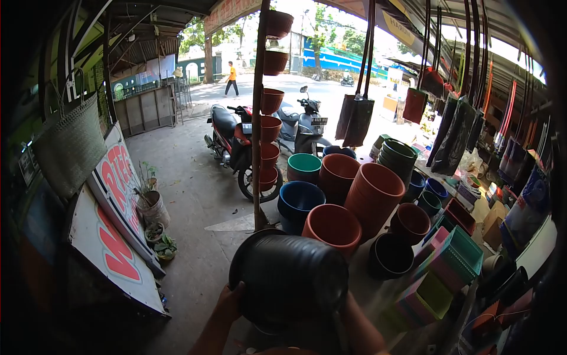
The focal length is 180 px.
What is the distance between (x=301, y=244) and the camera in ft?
1.405

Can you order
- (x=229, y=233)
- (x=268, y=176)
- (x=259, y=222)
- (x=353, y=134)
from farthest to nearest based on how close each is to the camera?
(x=229, y=233)
(x=259, y=222)
(x=268, y=176)
(x=353, y=134)

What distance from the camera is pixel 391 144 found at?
111.9 centimetres

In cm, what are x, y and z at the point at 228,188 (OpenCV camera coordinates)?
(-75.3, 11.4, 236.8)

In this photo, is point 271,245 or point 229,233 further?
point 229,233

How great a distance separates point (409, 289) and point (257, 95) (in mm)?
1364

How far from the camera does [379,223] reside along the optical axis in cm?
99.5

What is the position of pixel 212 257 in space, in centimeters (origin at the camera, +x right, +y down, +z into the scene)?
(-67.4, 72.3, 149.9)

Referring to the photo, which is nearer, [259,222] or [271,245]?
[271,245]

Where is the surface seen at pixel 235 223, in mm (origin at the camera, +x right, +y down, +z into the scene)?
(-526, 464, 1865)

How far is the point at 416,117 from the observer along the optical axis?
114.8 centimetres

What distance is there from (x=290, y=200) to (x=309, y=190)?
154 millimetres

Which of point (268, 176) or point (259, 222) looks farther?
point (259, 222)

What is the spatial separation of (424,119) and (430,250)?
553.9 centimetres

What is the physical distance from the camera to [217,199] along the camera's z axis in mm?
2147

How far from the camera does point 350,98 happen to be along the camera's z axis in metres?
0.813

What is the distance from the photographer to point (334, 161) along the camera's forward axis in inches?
47.79

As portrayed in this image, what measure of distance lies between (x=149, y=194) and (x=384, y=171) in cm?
215.3

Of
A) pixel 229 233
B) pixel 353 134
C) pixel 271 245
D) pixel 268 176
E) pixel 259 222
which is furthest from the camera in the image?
pixel 229 233

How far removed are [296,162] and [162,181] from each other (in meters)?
2.132

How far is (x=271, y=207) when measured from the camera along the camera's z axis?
1538 millimetres

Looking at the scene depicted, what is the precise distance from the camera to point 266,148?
1080mm

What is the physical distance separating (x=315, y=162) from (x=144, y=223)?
1.852m
